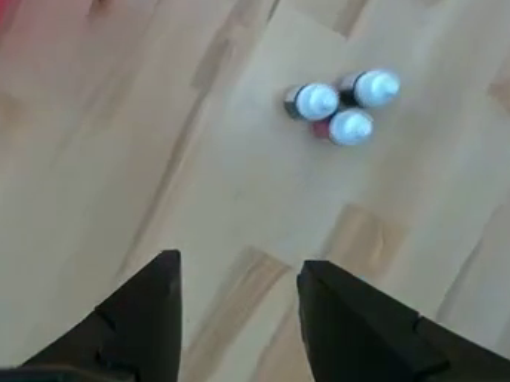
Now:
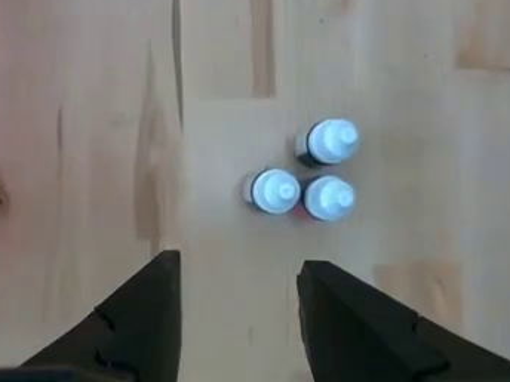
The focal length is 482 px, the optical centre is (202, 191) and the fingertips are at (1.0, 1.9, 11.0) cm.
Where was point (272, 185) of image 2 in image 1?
[318, 94]
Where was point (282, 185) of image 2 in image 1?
[327, 96]
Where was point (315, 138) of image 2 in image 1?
[364, 80]
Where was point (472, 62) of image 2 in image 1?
[501, 94]
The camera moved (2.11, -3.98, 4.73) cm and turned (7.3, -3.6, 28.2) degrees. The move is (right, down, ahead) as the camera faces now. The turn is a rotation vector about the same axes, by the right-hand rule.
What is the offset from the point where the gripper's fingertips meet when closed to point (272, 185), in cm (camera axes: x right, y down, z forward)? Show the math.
Same point in image 1: (318, 94)
Lens distortion: small
With the camera's turn undone = (318, 94) rotated by (-7.3, 3.6, -28.2) degrees = (301, 104)
Disparity in y = 104 - 185 = -81 px
Pixels from centre = 104 - 191 = -87 px
Depth = (focal length · move down - pixels from centre · move ahead) / disparity = (482 · (-3.98) - (-87) · 4.73) / (-81) = (-1918.36 - (-411.51)) / (-81) = -1506.85 / (-81) = 18.6 cm
Right of the camera = (x - centre x) · depth / focal length = (272 - 202) · 18.6 / 482 = 2.7 cm
Down from the camera = (y - centre y) · depth / focal length = (185 - 191) · 18.6 / 482 = -0.2 cm
Offset = (right, down, depth) - fingertips = (2.7, -0.2, 18.6) - (1.0, 1.9, 11.0) = (1.7, -2.1, 7.6) cm
Between the fingers? no
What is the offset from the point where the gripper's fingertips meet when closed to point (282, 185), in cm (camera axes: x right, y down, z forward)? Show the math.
Same point in image 1: (327, 96)
Lens distortion: small
With the camera's turn undone = (327, 96) rotated by (-7.3, 3.6, -28.2) degrees = (310, 101)
Disparity in y = 101 - 185 = -84 px
Pixels from centre = 101 - 191 = -90 px
Depth = (focal length · move down - pixels from centre · move ahead) / disparity = (482 · (-3.98) - (-90) · 4.73) / (-84) = (-1918.36 - (-425.7)) / (-84) = -1492.66 / (-84) = 17.8 cm
Right of the camera = (x - centre x) · depth / focal length = (282 - 202) · 17.8 / 482 = 3.0 cm
Down from the camera = (y - centre y) · depth / focal length = (185 - 191) · 17.8 / 482 = -0.2 cm
Offset = (right, down, depth) - fingertips = (3.0, -0.2, 17.8) - (1.0, 1.9, 11.0) = (2.0, -2.1, 6.8) cm
Between the fingers? no
